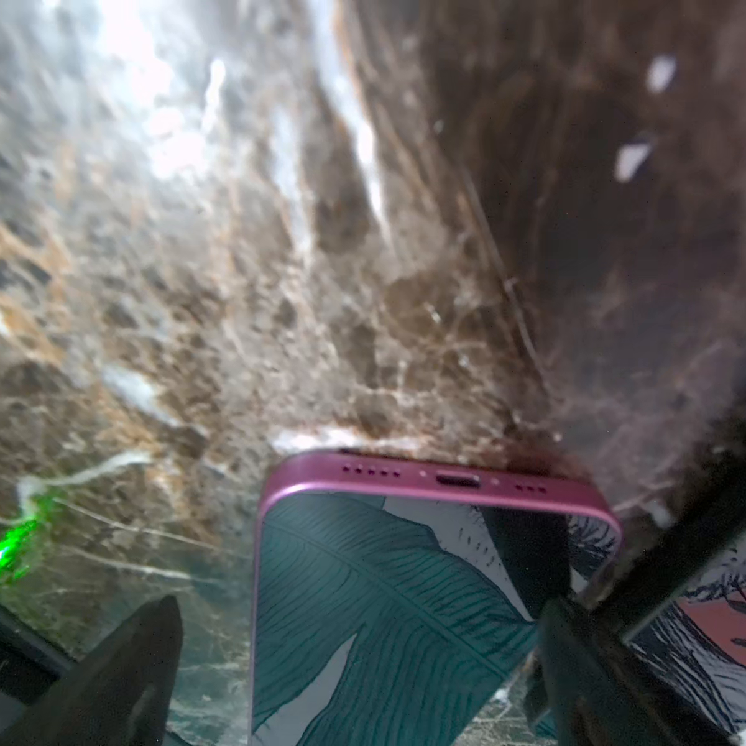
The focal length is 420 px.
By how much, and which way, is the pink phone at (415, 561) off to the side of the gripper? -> 1.2 cm right
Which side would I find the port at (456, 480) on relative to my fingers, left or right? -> right
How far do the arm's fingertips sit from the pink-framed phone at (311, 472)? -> 4.1 cm
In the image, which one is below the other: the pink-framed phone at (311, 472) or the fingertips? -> the fingertips
